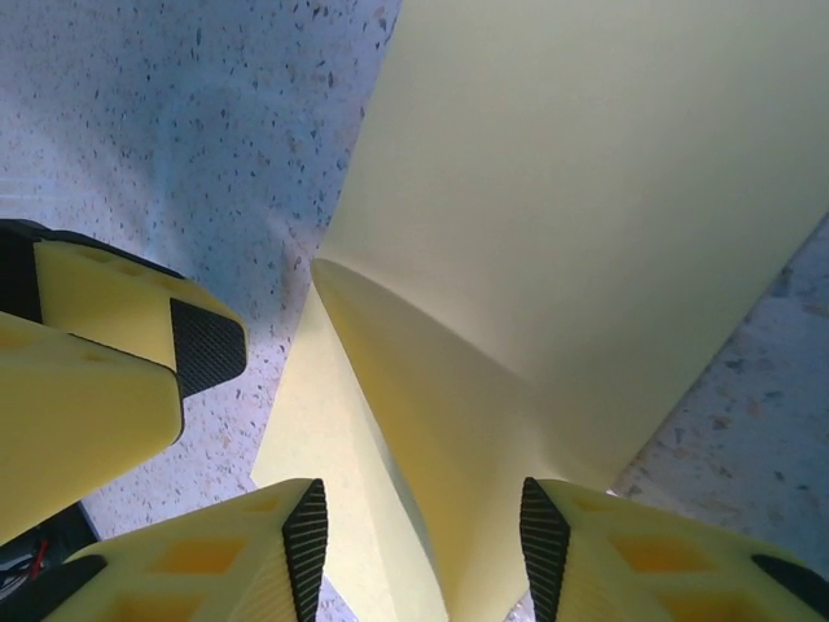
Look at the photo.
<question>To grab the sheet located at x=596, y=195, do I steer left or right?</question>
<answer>The sheet located at x=596, y=195? right.</answer>
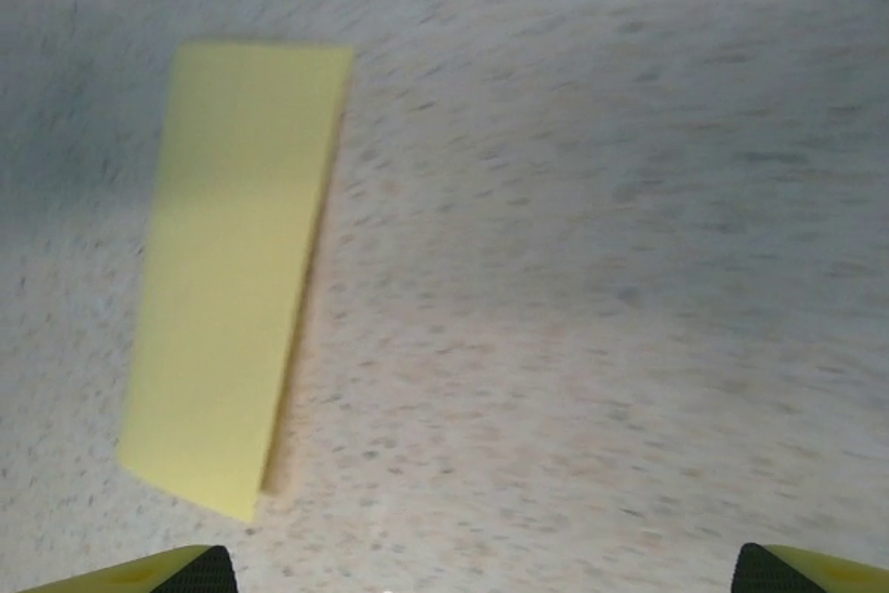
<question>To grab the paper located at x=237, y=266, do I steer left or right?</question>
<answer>The paper located at x=237, y=266? left.</answer>
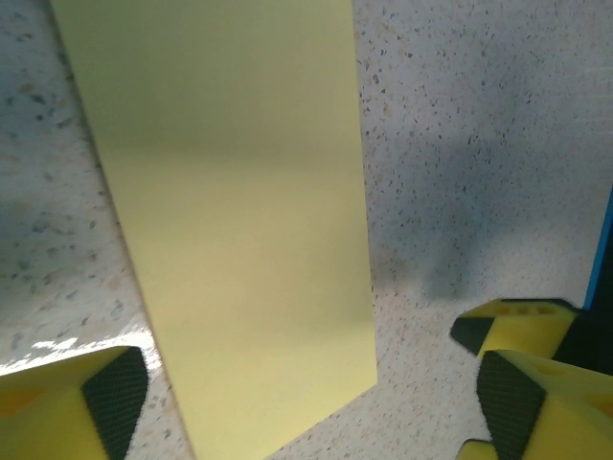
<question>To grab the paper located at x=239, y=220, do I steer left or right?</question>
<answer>The paper located at x=239, y=220? left.</answer>
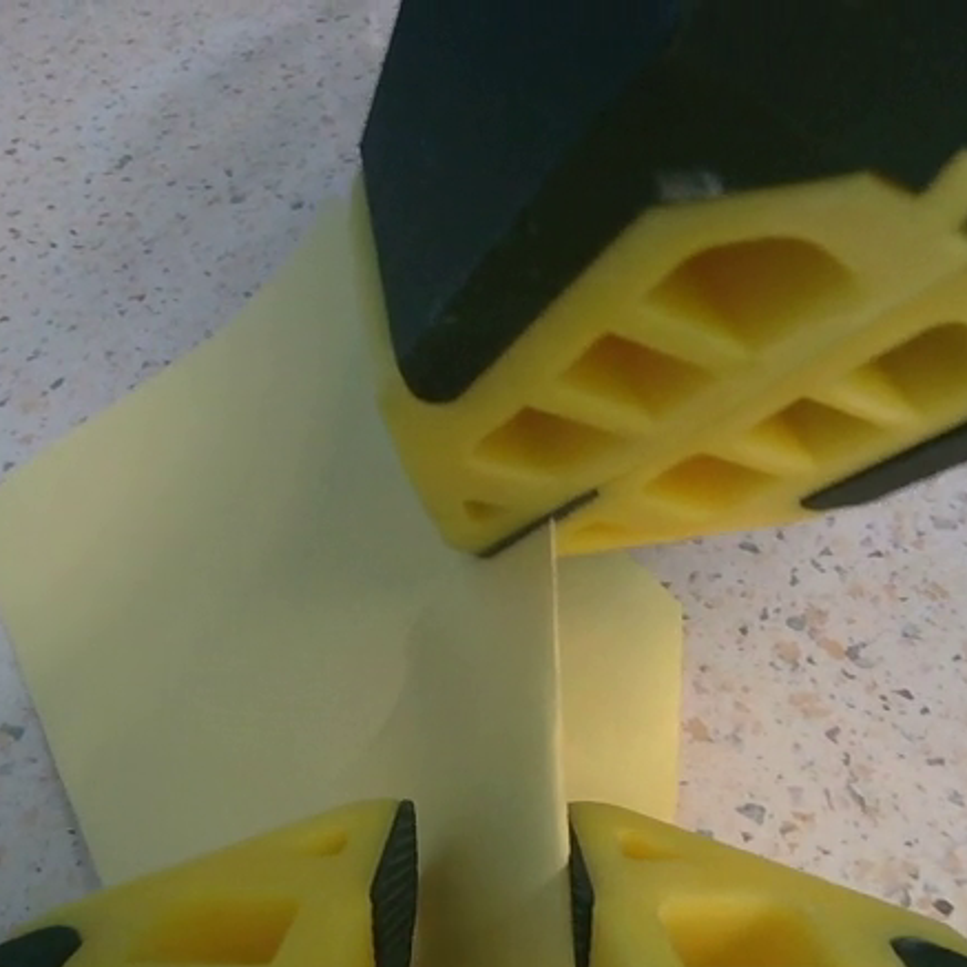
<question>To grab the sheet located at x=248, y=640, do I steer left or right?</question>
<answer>The sheet located at x=248, y=640? left.</answer>
